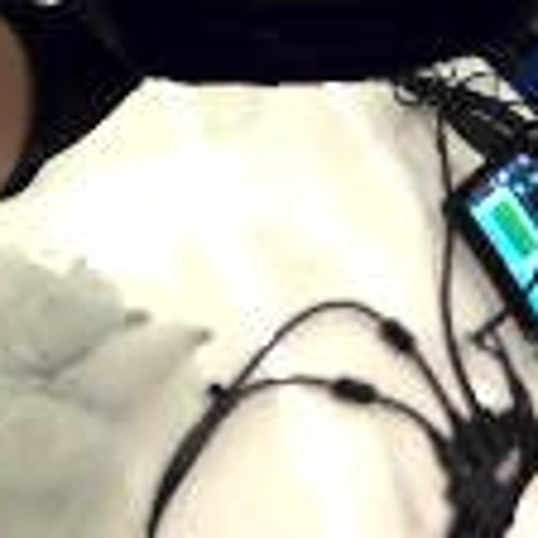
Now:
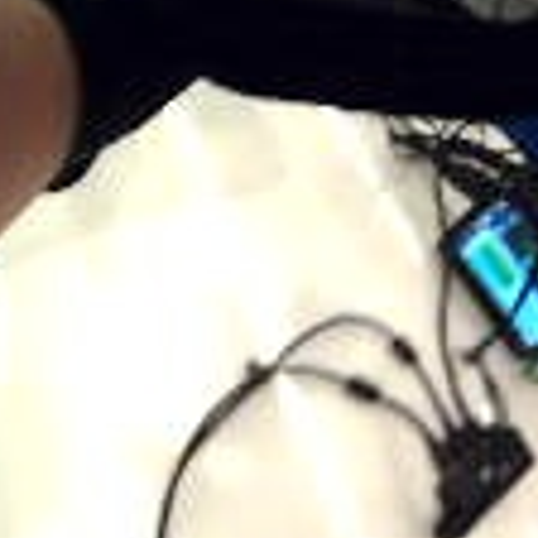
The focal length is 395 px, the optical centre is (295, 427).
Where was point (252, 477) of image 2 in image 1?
[225, 479]
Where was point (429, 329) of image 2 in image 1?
[431, 301]
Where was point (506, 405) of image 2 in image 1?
[523, 393]
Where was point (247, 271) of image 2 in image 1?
[220, 234]
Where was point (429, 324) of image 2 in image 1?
[431, 295]
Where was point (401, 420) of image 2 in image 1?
[399, 416]
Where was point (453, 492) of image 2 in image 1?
[464, 493]
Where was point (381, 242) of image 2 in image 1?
[379, 201]
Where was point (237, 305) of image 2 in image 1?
[208, 273]
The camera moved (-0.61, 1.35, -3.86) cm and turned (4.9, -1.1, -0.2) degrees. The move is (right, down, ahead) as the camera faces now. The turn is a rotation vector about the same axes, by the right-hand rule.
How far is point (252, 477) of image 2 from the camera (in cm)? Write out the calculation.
Match in image 1: (225, 479)
Lens distortion: small
With the camera's turn undone = (225, 479) rotated by (-4.9, 1.1, 0.2) degrees = (232, 513)
Shift in y = 513 - 477 = 36 px
Pixels from centre = 513 - 427 = 86 px
Depth = (focal length * move down - pixels from centre * move ahead) / shift = (395 * 1.35 - 86 * (-3.86)) / 36 = (533.25 - (-331.96)) / 36 = 865.21 / 36 = 24.0 cm
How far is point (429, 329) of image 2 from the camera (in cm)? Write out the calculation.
Match in image 1: (431, 301)
Lens distortion: too large to triangulate
Depth ~ 29.4 cm
